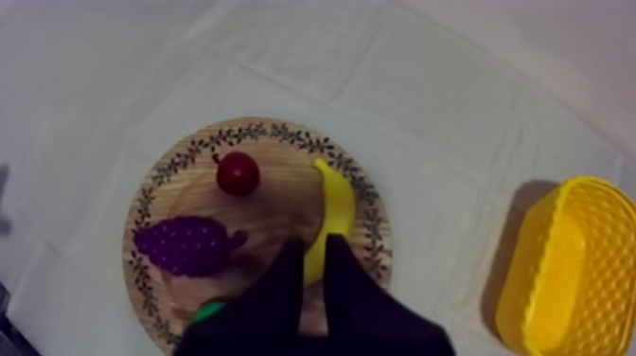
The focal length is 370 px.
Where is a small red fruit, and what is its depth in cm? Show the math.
Pixel: (237, 172)
Endpoints: (238, 151), (238, 195)
Span in the image = 195 - 151 = 44 px
Real span ≈ 4.6 cm
Distance from the camera = focal length × real span / span in the image = 370 × 4.6 / 44 = 38.7 cm
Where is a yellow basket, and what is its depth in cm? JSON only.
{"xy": [568, 295], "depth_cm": 40.5}
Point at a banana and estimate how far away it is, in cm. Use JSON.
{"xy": [339, 217], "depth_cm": 37.2}
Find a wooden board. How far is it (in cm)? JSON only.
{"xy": [279, 213], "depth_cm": 40.4}
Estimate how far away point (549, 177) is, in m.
0.445
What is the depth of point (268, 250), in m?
0.393
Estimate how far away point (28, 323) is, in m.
0.338
